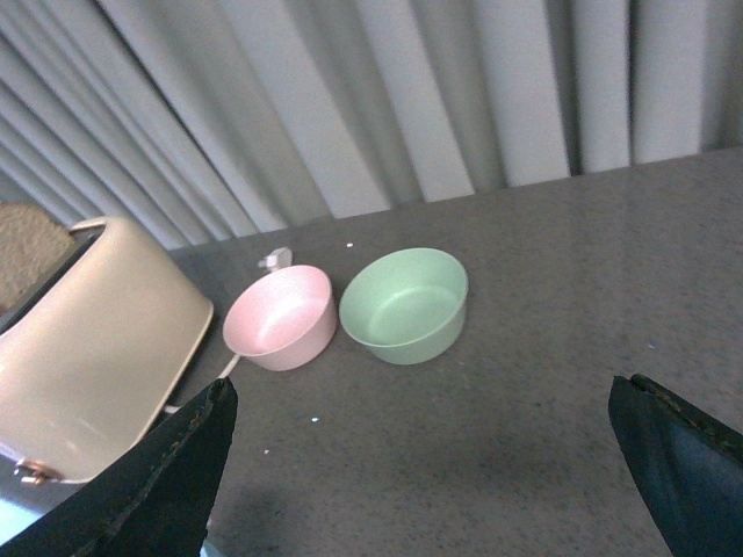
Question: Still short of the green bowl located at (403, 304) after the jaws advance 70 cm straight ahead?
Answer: nope

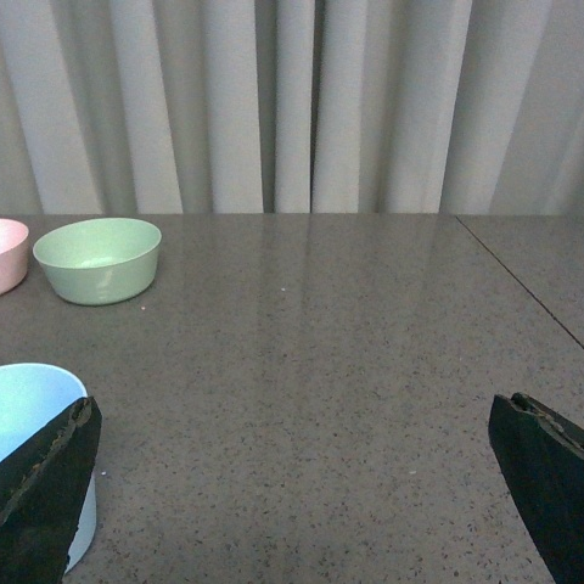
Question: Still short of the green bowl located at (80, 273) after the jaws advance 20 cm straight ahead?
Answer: yep

